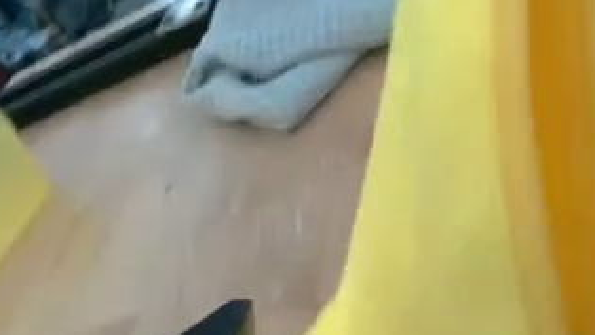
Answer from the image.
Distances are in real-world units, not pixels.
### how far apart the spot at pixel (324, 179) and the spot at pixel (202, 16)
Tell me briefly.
Somewhere around 10.3 inches.

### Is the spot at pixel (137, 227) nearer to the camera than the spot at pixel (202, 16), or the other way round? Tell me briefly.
The closer one is the spot at pixel (137, 227).

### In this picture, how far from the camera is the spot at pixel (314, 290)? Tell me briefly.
Maybe 9.2 inches.

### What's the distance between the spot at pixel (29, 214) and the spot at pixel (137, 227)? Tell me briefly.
Roughly 4.9 inches in a straight line.

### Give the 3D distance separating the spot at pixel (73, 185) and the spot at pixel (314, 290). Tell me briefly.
I get 10.2 inches.

